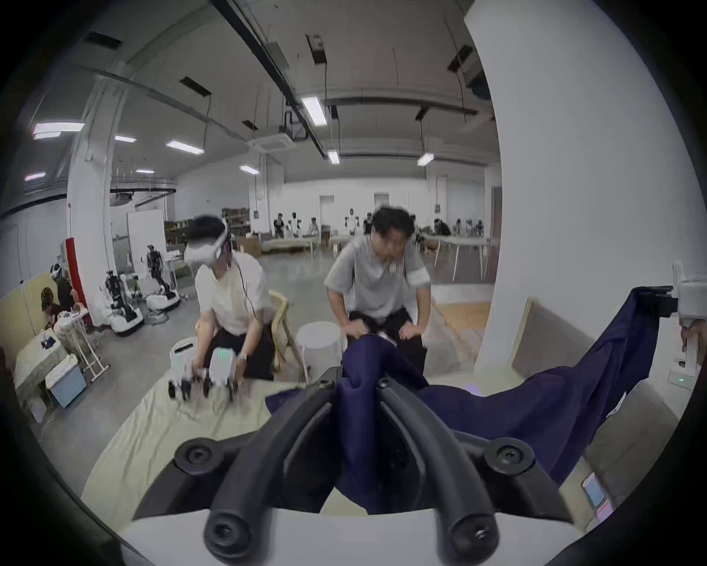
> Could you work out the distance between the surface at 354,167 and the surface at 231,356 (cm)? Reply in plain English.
Taking depth into account, the surface at 354,167 and the surface at 231,356 are 790.1 cm apart.
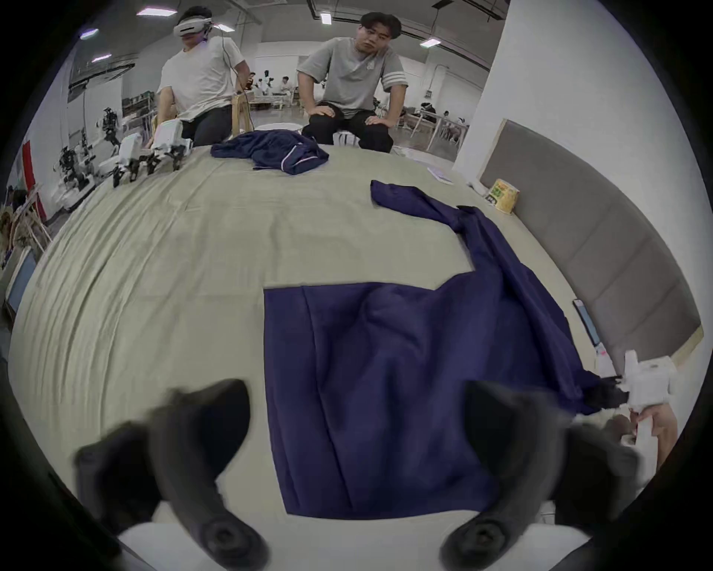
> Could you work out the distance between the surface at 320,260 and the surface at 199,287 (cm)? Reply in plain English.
Taking depth into account, the surface at 320,260 and the surface at 199,287 are 17.7 cm apart.
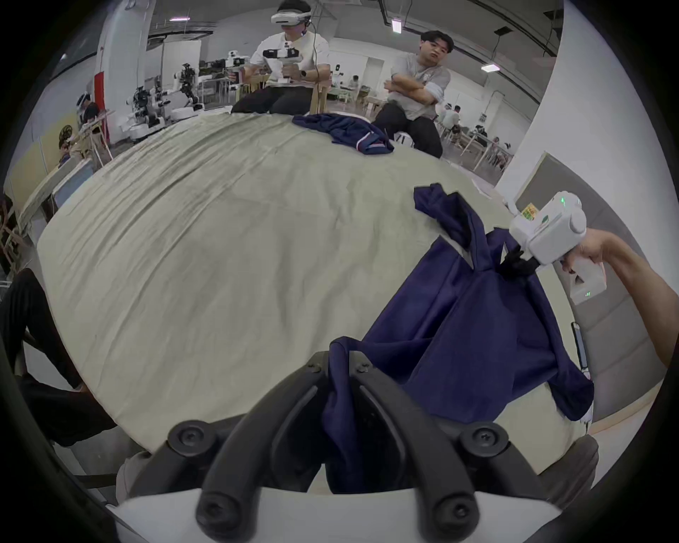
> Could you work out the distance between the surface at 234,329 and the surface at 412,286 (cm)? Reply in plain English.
Taking depth into account, the surface at 234,329 and the surface at 412,286 are 22.3 cm apart.
